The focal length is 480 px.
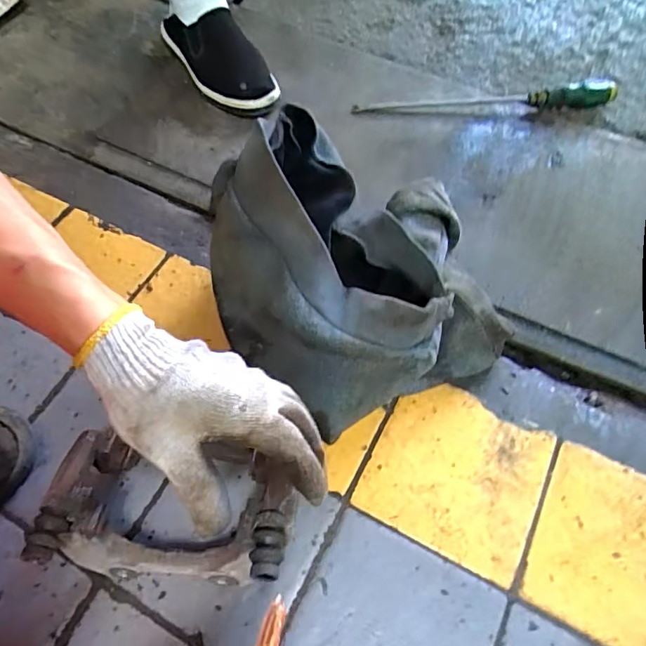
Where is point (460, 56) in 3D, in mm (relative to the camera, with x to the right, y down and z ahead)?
(225, -435, 786)

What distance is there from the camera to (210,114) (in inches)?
28.01

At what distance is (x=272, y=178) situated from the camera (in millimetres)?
425

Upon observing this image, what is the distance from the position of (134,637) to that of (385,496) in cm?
23.4

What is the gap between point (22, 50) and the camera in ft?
2.518

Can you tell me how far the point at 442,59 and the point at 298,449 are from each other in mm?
719

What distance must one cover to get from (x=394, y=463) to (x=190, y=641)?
22.2cm

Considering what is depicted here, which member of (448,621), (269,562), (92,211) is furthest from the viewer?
(92,211)

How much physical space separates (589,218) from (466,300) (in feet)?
0.876

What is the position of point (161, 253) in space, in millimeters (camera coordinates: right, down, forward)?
(-189, -81, 567)

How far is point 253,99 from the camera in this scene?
2.224 ft

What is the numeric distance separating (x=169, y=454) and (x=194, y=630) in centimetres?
17.9

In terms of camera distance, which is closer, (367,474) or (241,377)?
(241,377)

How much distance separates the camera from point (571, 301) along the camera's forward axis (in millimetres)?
563

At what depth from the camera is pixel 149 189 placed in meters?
0.658

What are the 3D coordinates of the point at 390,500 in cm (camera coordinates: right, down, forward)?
(6.0, 15.9, 43.4)

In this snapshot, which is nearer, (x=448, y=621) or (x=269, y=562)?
(x=269, y=562)

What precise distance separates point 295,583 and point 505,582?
175 millimetres

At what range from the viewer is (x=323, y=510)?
429 millimetres

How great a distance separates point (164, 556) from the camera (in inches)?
15.36

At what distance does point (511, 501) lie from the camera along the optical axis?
1.417 feet

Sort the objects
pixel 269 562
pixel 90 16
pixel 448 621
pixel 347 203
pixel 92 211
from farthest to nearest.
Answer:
1. pixel 90 16
2. pixel 92 211
3. pixel 347 203
4. pixel 448 621
5. pixel 269 562
